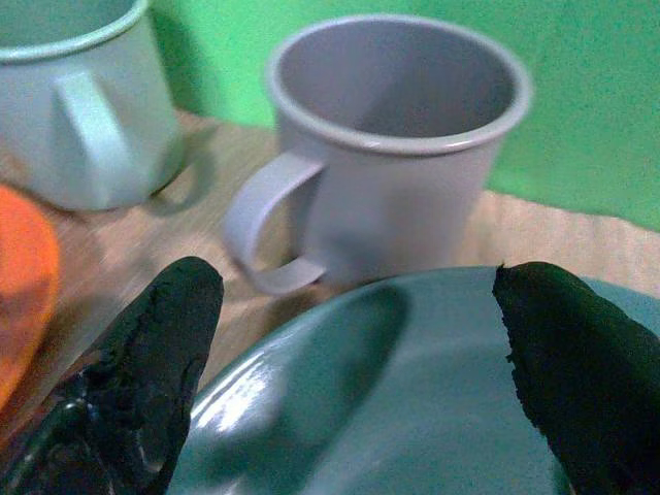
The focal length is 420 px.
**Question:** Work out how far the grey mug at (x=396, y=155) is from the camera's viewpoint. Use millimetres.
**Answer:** ~111 millimetres

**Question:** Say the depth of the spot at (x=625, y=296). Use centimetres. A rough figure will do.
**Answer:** ~14 centimetres

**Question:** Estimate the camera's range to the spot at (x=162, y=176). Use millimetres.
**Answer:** ~199 millimetres

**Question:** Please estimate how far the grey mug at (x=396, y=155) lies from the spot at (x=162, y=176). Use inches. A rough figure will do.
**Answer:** ~5 inches

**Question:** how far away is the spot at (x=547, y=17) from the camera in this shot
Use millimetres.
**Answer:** ~155 millimetres

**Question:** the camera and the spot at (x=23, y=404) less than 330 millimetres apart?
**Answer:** Yes

